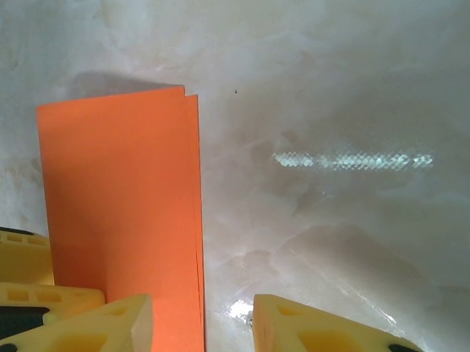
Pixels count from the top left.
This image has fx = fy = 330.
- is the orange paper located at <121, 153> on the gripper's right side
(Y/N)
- N
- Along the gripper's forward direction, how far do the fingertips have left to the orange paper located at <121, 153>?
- 0.064m
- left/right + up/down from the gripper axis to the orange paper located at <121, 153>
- left: 0.034m and up: 0.023m
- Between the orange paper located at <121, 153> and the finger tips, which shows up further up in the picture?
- the orange paper located at <121, 153>
